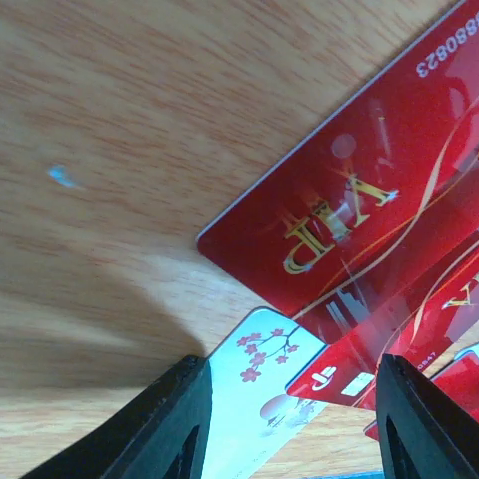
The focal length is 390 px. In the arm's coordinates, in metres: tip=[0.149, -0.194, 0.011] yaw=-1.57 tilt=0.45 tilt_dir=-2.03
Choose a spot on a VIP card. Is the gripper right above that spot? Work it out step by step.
VIP card: pixel (394, 189)
Where the gripper would land: (279, 346)
Offset right in the picture ≈ 0.027 m
Offset up in the picture ≈ 0.041 m
Picture right, in the arm's axes = (cos(yaw), sin(yaw)) = (cos(-1.57), sin(-1.57)) = (0.001, -1.000)
Picture up, in the arm's axes = (-sin(yaw), cos(yaw)) = (1.000, 0.001)
Move = offset right × picture right + offset up × picture up = 0.027 × (0.001, -1.000) + 0.041 × (1.000, 0.001) = (0.041, -0.027) m
New position = tip + move = (0.149, -0.194) + (0.041, -0.027) = (0.190, -0.221) m
Length of the move = √(0.041² + (-0.027)²) = 0.049 m
Lined up (within 0.02 m)? 0.049 ≥ 0.02, so no
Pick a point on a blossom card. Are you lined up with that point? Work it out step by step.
Blossom card: pixel (258, 401)
Where the gripper would land: (279, 346)
Offset right in the picture ≈ -0.007 m
Offset up in the picture ≈ -0.023 m
Picture right, in the arm's axes = (cos(yaw), sin(yaw)) = (cos(-1.57), sin(-1.57)) = (0.001, -1.000)
Picture up, in the arm's axes = (-sin(yaw), cos(yaw)) = (1.000, 0.001)
Move = offset right × picture right + offset up × picture up = -0.007 × (0.001, -1.000) + (-0.023) × (1.000, 0.001) = (-0.023, 0.007) m
New position = tip + move = (0.149, -0.194) + (-0.023, 0.007) = (0.126, -0.187) m
Length of the move = √((-0.023)² + 0.007²) = 0.024 m
Lined up (within 0.02 m)? 0.024 ≥ 0.02, so no
